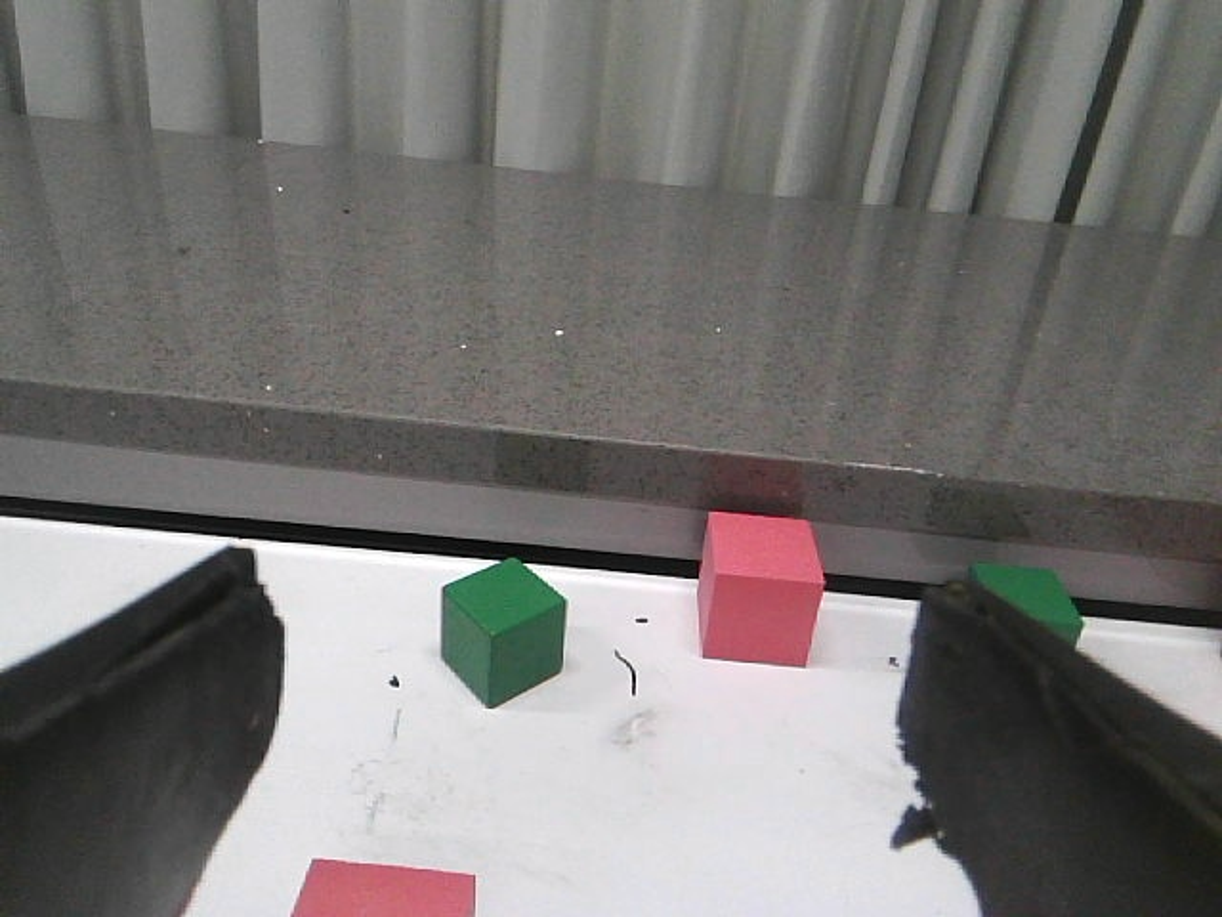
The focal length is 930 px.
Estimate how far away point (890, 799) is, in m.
0.455
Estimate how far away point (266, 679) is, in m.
0.097
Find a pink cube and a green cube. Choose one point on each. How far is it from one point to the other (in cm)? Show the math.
Pink cube: pixel (760, 585), depth ≈ 50.2 cm
Green cube: pixel (503, 633), depth ≈ 46.4 cm
Difference in the image plane ≈ 13.5 cm
Depth difference = 50.2 - 46.4 = 3.8 cm
Distance = sqrt(difference in the image plane^2 + depth difference^2) = sqrt(13.5^2 + 3.8^2) = 14.0 cm
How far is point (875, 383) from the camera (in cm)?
65.6
